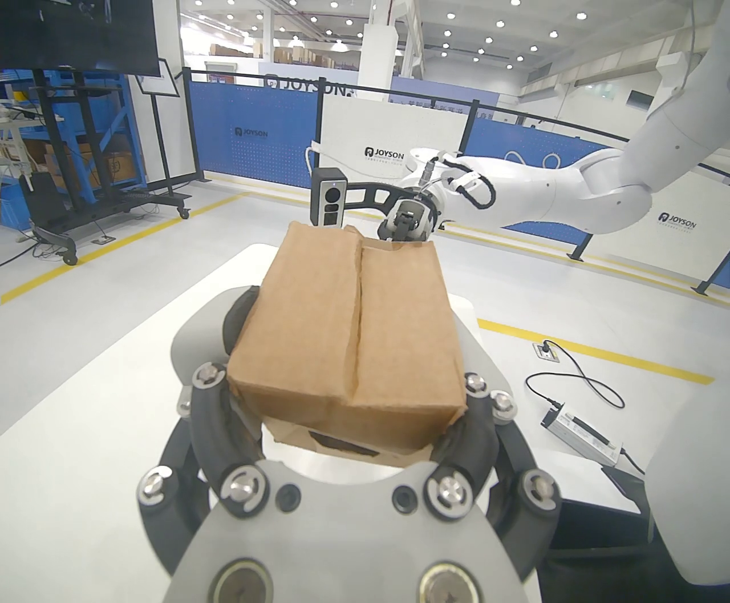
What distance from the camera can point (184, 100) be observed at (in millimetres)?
2867

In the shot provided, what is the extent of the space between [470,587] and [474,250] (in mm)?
2898

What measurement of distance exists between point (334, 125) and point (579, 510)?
3.19m

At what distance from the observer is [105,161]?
2273 mm

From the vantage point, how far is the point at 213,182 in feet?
11.17

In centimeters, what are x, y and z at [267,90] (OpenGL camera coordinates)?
(-82.5, 218.8, -266.5)

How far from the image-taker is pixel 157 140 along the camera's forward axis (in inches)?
104.82

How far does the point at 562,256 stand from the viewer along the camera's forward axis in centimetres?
280.2

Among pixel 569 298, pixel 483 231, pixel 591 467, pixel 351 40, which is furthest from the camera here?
pixel 351 40

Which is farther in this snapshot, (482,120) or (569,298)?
(482,120)

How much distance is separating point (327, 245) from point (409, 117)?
3.00 metres

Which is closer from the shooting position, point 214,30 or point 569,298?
point 569,298

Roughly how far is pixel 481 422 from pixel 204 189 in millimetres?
3730

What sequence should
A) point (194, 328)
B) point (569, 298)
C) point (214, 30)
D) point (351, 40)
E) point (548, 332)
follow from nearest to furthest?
point (194, 328) < point (548, 332) < point (569, 298) < point (214, 30) < point (351, 40)

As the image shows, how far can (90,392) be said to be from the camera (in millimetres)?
328

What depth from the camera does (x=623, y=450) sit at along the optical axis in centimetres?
99.6

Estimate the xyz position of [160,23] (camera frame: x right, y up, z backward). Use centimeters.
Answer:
(-181.7, 273.1, -234.0)

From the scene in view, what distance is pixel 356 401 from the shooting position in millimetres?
77

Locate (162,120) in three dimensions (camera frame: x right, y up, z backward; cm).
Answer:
(-192.2, 191.7, -266.8)

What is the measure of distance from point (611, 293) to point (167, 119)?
14.995 ft

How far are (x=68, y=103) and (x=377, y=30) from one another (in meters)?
3.85

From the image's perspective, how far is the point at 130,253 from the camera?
70.16 inches

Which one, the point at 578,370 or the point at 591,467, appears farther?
the point at 578,370
